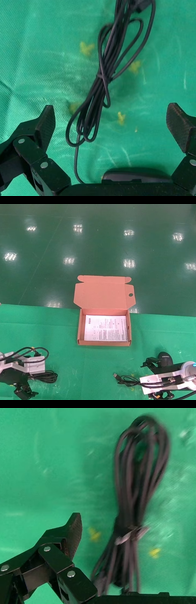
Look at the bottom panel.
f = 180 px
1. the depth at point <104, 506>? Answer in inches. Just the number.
7.3
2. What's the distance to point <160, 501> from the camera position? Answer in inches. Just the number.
6.7
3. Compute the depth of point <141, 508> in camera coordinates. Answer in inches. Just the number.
6.4
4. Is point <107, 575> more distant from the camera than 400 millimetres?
Nope.
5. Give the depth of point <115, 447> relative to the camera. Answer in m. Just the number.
0.170
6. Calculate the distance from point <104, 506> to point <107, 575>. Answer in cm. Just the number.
6.9
